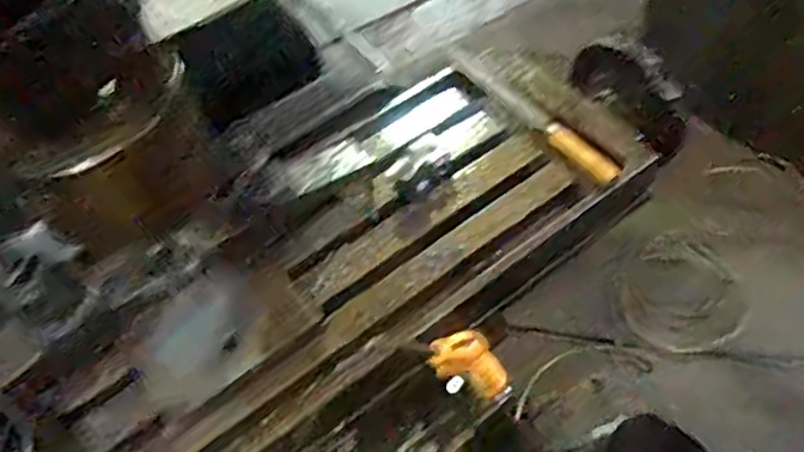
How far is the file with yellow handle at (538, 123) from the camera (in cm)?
67.8
